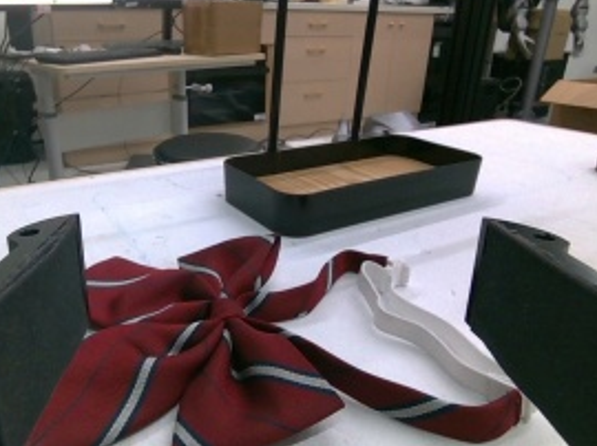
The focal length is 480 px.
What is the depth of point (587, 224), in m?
0.34
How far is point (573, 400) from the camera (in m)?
0.07
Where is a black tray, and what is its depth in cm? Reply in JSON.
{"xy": [299, 215], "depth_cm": 30.6}
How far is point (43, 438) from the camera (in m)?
0.16
